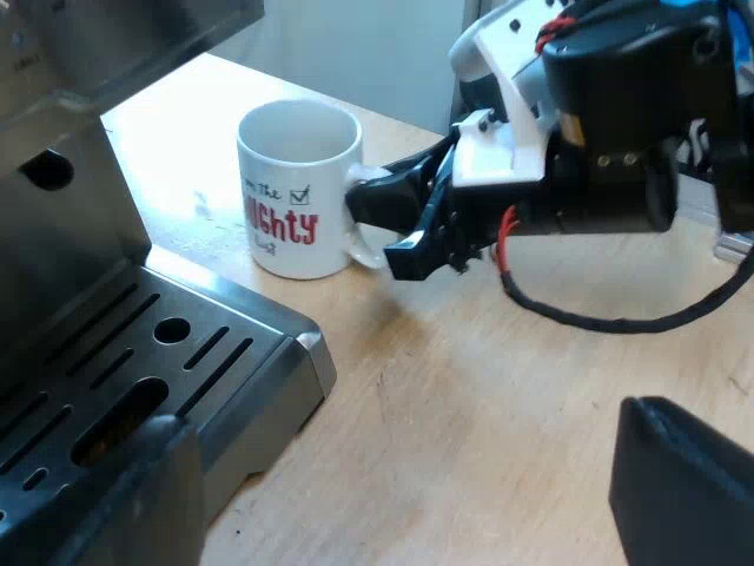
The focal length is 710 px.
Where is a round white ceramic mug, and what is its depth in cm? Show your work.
Pixel: (299, 146)
Edge pixels: (306, 100), (326, 275)
Size in pixels = sqrt((326 - 306)^2 + (275 - 100)^2) = 176 px
Real size: about 11.7 cm
Distance from the camera = focal length * real size / size in pixels = 710 * 11.7 / 176 = 47.2 cm
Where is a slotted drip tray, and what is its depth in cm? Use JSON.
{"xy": [150, 348], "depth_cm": 37.0}
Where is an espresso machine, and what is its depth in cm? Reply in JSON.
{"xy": [158, 383], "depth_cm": 35.7}
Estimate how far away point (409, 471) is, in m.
0.39
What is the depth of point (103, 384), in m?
0.35
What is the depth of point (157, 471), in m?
0.10
